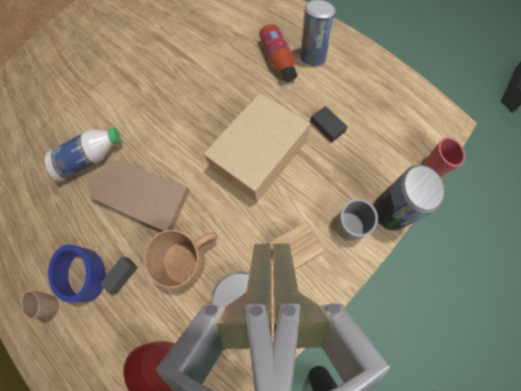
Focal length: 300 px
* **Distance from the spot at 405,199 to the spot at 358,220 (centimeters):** 11.7 cm
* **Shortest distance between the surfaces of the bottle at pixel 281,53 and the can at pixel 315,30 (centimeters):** 2.0 cm
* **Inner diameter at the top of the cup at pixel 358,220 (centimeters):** 4.8 cm
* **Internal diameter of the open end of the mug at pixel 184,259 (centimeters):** 7.6 cm
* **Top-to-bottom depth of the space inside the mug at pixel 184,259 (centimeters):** 6.1 cm
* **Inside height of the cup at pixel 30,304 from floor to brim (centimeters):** 6.0 cm
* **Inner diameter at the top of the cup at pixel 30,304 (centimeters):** 4.4 cm
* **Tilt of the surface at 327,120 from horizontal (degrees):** 0°
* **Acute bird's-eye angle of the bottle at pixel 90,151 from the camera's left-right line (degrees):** 21°
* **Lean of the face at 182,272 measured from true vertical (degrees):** 90°
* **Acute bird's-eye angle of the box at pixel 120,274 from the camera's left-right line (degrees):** 50°
